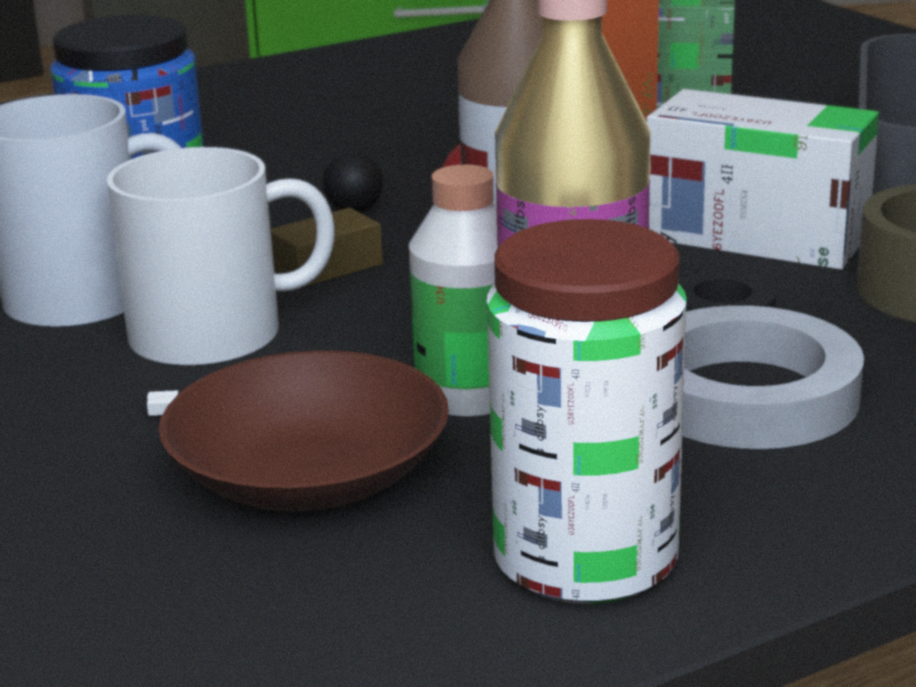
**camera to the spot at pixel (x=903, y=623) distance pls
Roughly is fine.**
70 centimetres

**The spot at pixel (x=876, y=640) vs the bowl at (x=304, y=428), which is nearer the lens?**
the spot at pixel (x=876, y=640)

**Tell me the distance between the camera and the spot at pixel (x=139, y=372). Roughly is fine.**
89 centimetres

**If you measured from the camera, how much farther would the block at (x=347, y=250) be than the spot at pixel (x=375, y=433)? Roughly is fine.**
19 centimetres

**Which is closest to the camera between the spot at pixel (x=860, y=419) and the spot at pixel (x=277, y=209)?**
the spot at pixel (x=860, y=419)

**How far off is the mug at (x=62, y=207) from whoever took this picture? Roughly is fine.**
91 centimetres

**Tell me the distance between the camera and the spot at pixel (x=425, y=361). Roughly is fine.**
83 centimetres

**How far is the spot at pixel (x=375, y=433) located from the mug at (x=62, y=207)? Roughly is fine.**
24 centimetres

